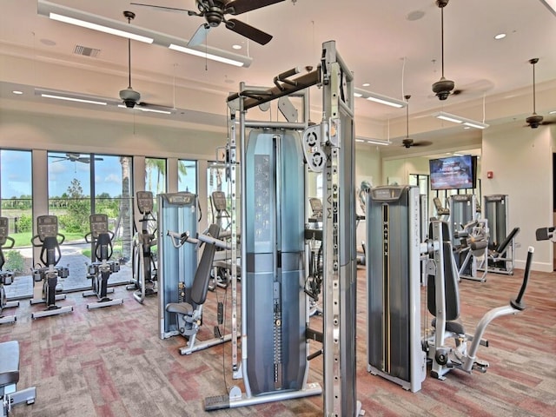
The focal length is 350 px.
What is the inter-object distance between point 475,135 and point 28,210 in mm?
10090

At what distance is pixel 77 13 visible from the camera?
3023mm

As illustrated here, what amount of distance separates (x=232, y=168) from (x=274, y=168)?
358 mm

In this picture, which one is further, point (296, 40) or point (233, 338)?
point (296, 40)

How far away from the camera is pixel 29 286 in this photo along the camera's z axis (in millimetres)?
6148

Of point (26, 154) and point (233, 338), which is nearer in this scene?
point (233, 338)

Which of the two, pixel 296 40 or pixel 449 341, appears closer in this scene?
pixel 449 341

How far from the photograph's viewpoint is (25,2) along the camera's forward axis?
3.87 meters

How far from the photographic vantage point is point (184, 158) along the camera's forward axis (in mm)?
7516

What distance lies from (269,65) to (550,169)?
6.27 meters

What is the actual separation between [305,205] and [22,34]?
470 cm

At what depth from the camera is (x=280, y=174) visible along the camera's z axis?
2570 millimetres

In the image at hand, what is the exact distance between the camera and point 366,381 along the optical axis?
291cm

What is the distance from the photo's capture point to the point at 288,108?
2.69 meters

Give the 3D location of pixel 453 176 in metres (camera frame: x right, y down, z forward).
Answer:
(4.75, -0.86, 9.37)

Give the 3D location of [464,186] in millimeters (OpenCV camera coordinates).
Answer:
(4913, -584, 9141)

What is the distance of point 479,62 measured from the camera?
581 cm

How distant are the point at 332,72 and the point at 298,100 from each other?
5.96 meters

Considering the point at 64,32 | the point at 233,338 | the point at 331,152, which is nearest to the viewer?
the point at 331,152

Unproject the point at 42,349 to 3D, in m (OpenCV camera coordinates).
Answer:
(-2.50, 1.50, 3.67)

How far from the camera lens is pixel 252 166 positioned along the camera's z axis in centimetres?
254

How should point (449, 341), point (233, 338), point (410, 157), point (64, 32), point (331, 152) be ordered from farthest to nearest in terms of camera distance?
point (410, 157) → point (64, 32) → point (449, 341) → point (233, 338) → point (331, 152)

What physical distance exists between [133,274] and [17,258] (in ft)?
6.35
